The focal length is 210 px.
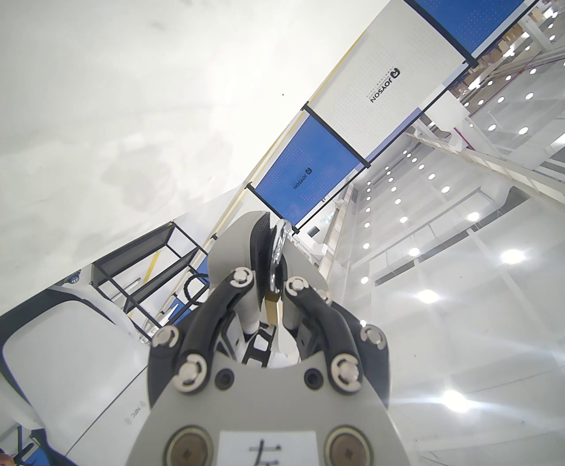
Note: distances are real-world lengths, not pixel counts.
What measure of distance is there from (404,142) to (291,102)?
46.527 feet

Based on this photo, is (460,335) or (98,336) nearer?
(98,336)

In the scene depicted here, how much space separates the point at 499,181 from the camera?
779.4cm

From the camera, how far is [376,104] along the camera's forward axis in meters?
2.433

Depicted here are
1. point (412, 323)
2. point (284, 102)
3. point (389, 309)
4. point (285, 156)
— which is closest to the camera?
point (284, 102)

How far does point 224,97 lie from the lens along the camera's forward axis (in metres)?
0.226

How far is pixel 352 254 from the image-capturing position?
11.044 m

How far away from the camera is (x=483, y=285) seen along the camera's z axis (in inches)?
267.47

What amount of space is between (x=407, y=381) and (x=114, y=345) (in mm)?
9604

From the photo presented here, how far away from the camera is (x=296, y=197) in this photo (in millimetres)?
3431

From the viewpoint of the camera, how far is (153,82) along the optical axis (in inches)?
5.68

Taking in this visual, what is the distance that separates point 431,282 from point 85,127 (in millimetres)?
10323

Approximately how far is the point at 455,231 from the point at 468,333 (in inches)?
156.38

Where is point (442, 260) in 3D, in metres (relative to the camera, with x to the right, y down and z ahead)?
(6.699, 1.054, 8.146)

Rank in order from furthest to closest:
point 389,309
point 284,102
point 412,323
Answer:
1. point 389,309
2. point 412,323
3. point 284,102

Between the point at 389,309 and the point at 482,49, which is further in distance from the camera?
the point at 389,309

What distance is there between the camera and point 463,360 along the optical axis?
624.1cm

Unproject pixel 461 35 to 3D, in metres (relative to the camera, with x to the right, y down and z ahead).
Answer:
(1.846, -1.962, 1.816)

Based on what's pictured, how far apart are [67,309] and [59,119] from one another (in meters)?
0.437

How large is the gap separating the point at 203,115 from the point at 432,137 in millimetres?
14231

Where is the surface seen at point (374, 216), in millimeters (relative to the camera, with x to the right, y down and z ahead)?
(5511, -1000, 11530)

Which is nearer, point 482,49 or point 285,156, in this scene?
point 482,49

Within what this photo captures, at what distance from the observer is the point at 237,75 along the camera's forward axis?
21.0 centimetres
